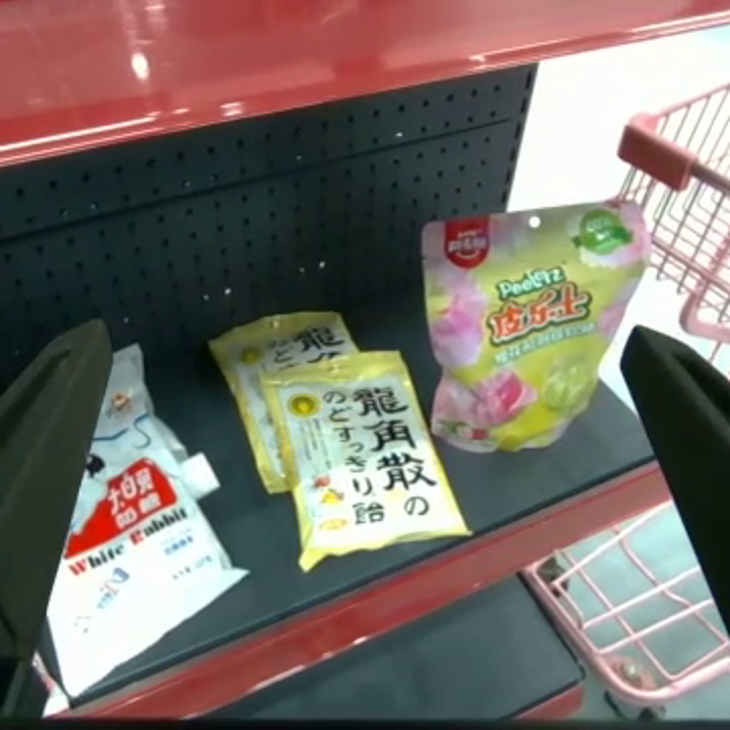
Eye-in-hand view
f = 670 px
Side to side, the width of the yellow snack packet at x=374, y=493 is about 12.0 centimetres.
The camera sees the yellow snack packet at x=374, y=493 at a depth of 50.8 centimetres.
